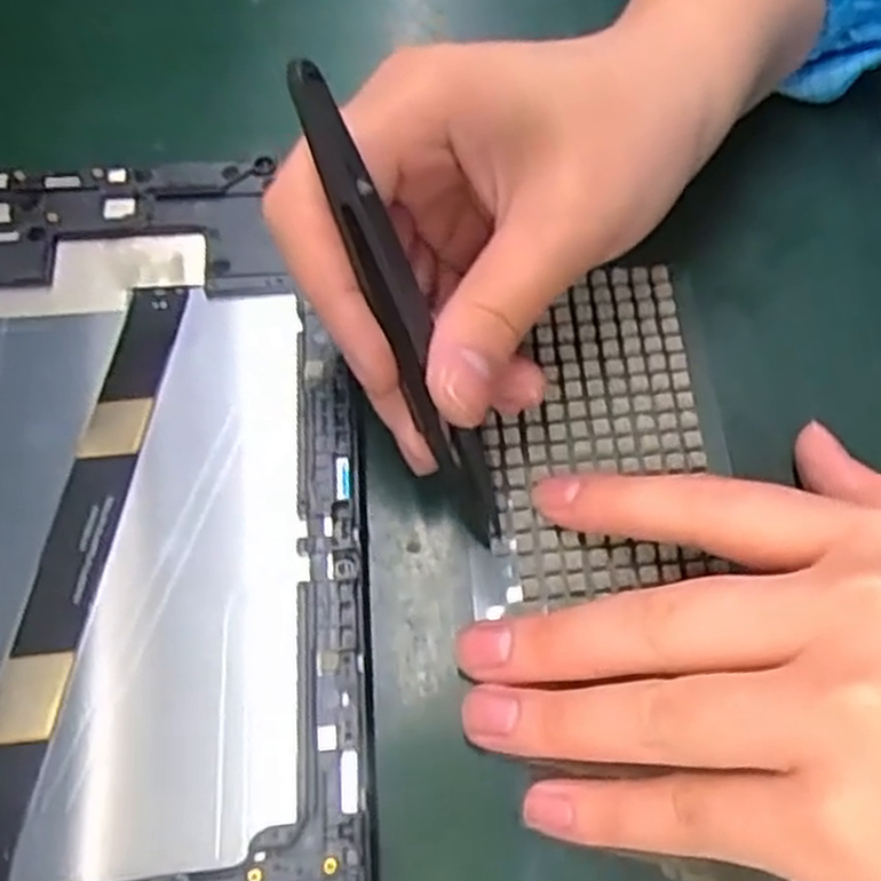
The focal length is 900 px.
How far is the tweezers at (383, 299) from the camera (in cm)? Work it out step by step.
Edge pixels: (298, 57), (493, 540)
Real span across the view: about 11.6 cm
Apparent span = sqrt((493 - 298)^2 + (540 - 57)^2) = 521 px
Depth = focal length * real span / apparent span = 900 * 11.6 / 521 = 20.0 cm
